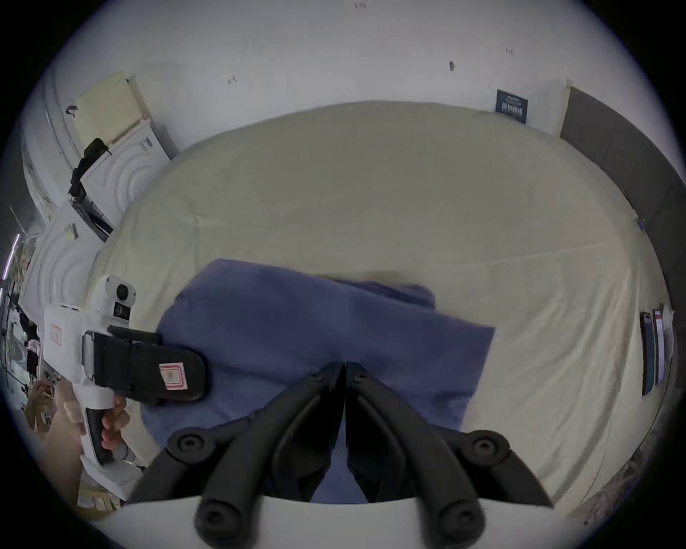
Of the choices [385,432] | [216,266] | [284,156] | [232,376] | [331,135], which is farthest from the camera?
[331,135]

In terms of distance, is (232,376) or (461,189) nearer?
(232,376)

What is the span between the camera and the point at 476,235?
19.0cm

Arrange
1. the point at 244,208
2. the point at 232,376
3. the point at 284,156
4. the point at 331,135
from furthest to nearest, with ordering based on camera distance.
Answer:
1. the point at 331,135
2. the point at 284,156
3. the point at 244,208
4. the point at 232,376

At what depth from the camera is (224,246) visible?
0.236 metres

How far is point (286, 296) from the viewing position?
0.633 ft

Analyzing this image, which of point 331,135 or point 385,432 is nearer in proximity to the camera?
point 385,432

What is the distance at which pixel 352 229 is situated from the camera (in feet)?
0.709

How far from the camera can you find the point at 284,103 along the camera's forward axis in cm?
69.3

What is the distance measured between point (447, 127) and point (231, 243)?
0.532m

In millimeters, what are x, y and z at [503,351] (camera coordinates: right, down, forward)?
(137, 66, 130)

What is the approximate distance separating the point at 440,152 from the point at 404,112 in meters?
0.323

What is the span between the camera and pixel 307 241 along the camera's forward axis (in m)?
0.216

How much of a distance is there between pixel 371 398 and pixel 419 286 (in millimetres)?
119

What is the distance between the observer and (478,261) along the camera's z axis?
0.174 m

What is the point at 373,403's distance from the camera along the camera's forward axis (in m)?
0.069

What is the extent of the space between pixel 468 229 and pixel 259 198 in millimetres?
289

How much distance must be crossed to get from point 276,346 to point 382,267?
0.126m

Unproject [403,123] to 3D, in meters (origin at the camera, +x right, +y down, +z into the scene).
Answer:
(0.149, -0.372, 0.396)

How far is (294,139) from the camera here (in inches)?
16.44

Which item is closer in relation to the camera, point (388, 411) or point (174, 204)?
point (388, 411)

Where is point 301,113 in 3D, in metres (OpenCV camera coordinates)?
(-0.174, -0.663, 0.654)

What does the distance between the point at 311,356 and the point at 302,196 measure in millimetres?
207
